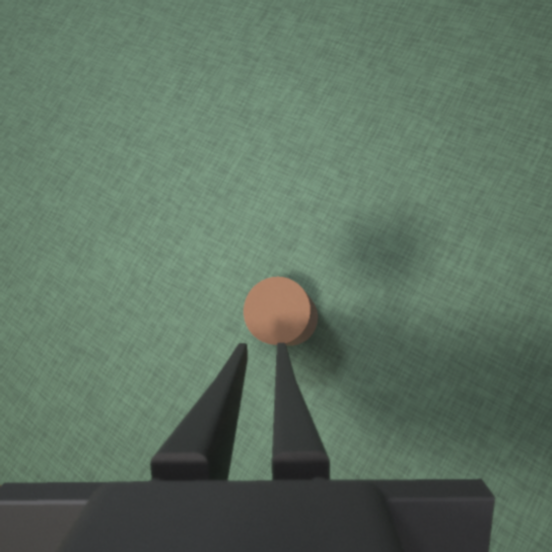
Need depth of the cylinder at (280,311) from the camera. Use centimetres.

The cylinder at (280,311) sits 23.6 cm from the camera.

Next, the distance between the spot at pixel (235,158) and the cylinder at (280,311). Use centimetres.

The real-world distance between the spot at pixel (235,158) and the cylinder at (280,311) is approximately 16.6 cm.

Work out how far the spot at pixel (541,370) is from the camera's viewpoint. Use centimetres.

The distance between the camera and the spot at pixel (541,370) comes out to 24.3 cm.

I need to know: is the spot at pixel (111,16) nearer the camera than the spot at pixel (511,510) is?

no

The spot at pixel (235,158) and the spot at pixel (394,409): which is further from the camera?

Given the spot at pixel (235,158) and the spot at pixel (394,409), the farther one from the lens is the spot at pixel (235,158).

